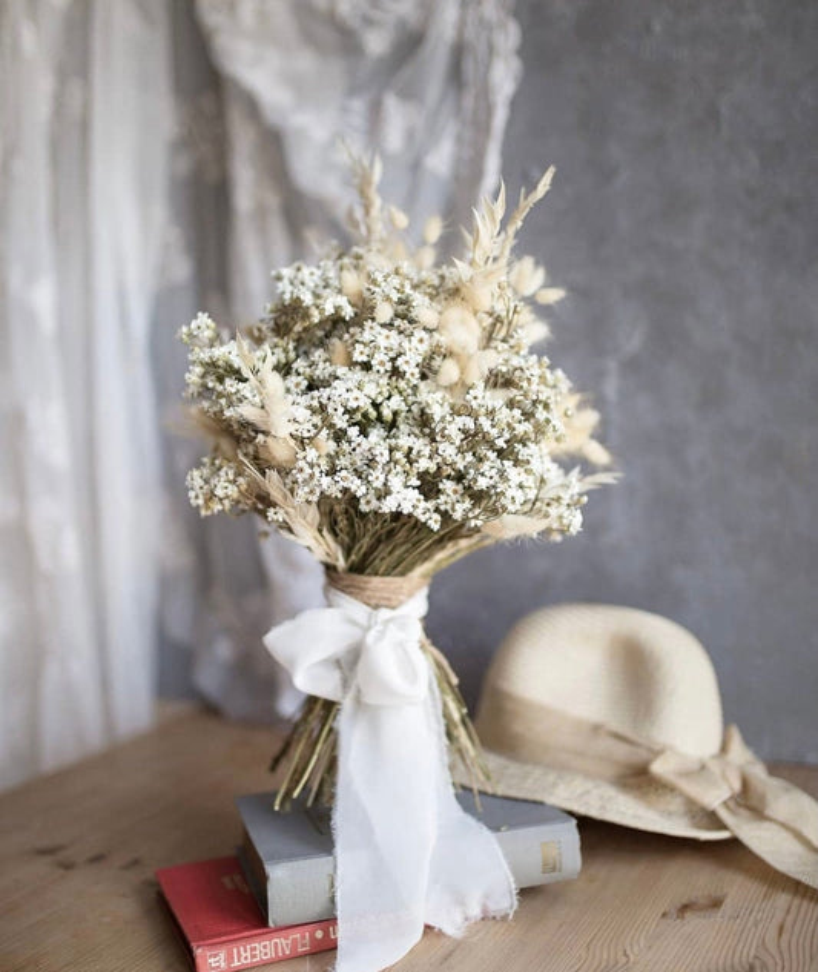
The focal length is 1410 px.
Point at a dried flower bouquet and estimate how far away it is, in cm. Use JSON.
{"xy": [393, 423], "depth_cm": 79.7}
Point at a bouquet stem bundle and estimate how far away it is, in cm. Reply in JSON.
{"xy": [323, 713], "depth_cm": 84.3}
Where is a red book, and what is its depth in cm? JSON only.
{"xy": [232, 919], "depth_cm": 79.4}
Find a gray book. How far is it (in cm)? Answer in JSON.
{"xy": [307, 851], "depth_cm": 79.7}
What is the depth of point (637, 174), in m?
1.08
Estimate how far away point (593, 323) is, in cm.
109.8
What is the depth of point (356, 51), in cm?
116.5
